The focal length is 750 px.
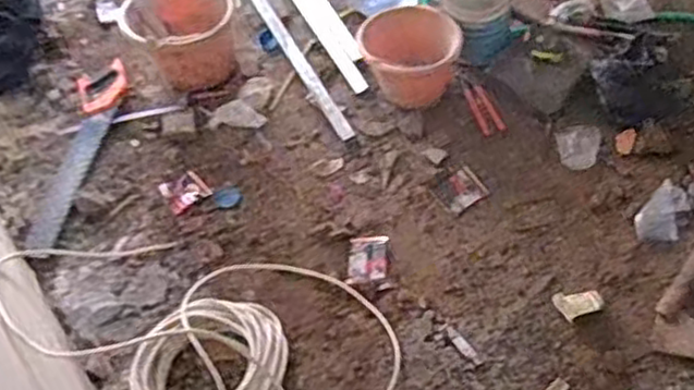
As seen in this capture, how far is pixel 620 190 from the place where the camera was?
1667mm

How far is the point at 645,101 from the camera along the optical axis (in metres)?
1.73

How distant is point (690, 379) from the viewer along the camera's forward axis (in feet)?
4.62

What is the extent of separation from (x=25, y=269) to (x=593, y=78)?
1328mm

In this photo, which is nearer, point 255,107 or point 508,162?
point 508,162

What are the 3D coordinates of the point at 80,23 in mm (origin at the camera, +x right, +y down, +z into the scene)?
(-711, -466, 2192)

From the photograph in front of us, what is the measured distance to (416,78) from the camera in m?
1.83

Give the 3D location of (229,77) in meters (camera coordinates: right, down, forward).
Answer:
(-0.293, -0.301, 2.012)

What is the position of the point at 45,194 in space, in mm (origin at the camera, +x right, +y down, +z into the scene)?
(-695, -1, 1906)

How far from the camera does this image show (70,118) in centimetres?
199.6

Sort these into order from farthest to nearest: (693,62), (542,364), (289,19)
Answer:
(289,19)
(693,62)
(542,364)

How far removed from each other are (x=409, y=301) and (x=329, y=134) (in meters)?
0.49

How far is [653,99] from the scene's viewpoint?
5.663ft

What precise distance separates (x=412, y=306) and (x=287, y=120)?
23.48 inches

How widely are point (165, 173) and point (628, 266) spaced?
1098mm

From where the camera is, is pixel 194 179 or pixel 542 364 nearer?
pixel 542 364

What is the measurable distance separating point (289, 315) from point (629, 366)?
72.4cm

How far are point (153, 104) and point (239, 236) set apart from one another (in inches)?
18.35

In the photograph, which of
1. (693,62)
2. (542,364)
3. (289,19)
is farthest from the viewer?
(289,19)

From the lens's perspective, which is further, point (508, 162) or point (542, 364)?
point (508, 162)

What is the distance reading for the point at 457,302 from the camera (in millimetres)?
1595

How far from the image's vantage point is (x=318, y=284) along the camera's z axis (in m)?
1.69

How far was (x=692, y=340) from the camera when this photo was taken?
1.44 m
